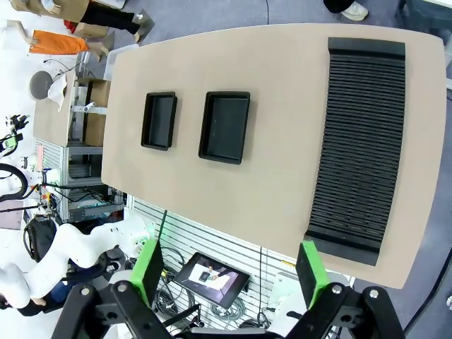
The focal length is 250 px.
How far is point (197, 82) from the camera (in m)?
0.740
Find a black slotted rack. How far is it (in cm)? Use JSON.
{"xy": [358, 167], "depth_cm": 49.1}
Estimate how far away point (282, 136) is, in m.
0.607
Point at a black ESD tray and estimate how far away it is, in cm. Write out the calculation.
Location: (223, 131)
Endpoints: (219, 161), (228, 92)
Size in the image = √((228 − 219)² + (161 − 92)²) = 70 px
Actual size ≈ 19.1 cm
Distance = focal length × actual size / size in the image = 250 × 19.1 / 70 = 68.2 cm
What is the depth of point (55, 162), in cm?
178.3
